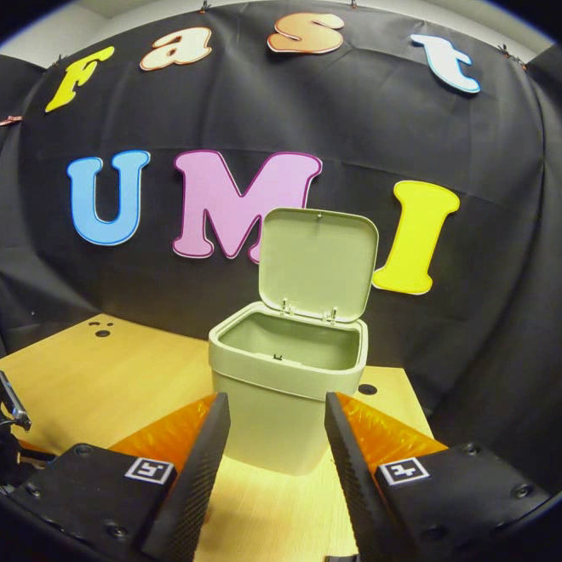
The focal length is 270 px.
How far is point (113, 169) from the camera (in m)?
0.582
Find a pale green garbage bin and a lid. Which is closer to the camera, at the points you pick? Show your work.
Pale green garbage bin: pixel (290, 343), depth ≈ 51.4 cm
Lid: pixel (317, 249), depth ≈ 43.8 cm
Compare the depths: 43.8 < 51.4
Answer: lid
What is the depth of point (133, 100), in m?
0.507
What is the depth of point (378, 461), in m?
0.074
